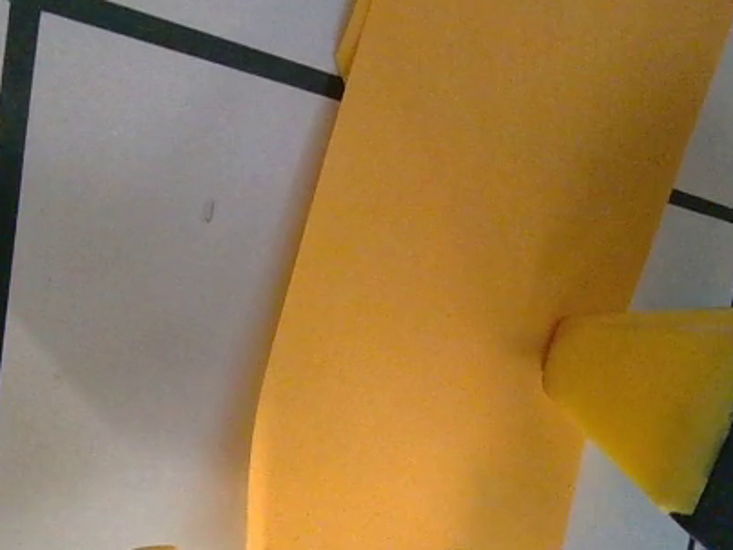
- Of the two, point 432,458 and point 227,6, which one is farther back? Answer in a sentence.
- My answer is point 432,458.
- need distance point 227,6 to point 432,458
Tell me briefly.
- Estimated: 0.092 m.
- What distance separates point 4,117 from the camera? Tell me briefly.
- 0.092 m or so.
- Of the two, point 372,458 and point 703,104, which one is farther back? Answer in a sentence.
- Point 703,104 lies farther out.
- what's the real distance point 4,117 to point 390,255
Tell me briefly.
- Roughly 0.070 m in a straight line.
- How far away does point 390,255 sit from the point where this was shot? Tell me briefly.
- Around 0.135 m.
